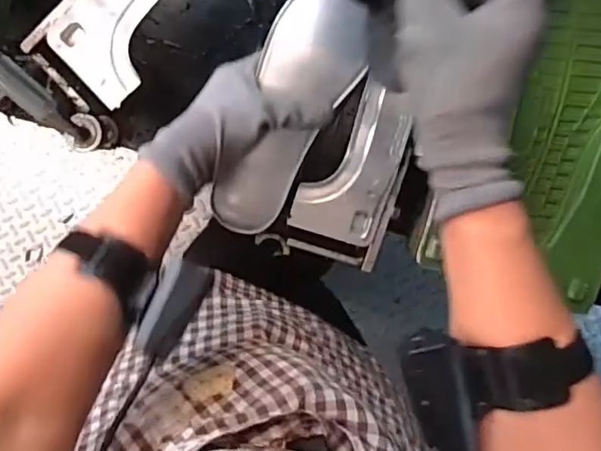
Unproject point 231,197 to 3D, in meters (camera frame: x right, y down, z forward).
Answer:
(-0.063, -0.025, 0.492)

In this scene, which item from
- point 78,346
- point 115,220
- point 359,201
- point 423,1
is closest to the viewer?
point 423,1

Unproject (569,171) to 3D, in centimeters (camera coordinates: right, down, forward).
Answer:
(25.8, -5.3, 53.5)

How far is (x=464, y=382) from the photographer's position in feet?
1.104

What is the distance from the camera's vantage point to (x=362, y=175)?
1.628 ft

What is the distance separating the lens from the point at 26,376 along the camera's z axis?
0.330 metres

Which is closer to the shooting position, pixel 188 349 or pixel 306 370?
pixel 306 370

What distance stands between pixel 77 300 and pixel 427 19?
0.905 ft

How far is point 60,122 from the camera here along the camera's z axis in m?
0.475

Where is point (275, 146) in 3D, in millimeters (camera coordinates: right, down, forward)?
(-22, -70, 481)

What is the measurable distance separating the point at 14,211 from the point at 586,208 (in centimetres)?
126.1

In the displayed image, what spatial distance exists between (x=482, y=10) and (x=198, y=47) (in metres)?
0.423

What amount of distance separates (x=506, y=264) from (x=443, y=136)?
8.3 cm

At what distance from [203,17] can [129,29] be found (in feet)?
0.570

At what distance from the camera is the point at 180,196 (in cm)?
41.7

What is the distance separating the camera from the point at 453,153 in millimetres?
325

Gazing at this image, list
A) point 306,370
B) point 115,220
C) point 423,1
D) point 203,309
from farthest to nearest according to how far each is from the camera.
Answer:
point 203,309 → point 306,370 → point 115,220 → point 423,1

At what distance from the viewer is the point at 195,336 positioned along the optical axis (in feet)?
1.784

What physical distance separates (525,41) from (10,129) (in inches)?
49.76

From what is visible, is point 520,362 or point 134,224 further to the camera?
point 134,224

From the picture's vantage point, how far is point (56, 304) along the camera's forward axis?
34.7 centimetres

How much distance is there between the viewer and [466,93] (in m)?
0.312

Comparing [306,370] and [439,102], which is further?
[306,370]
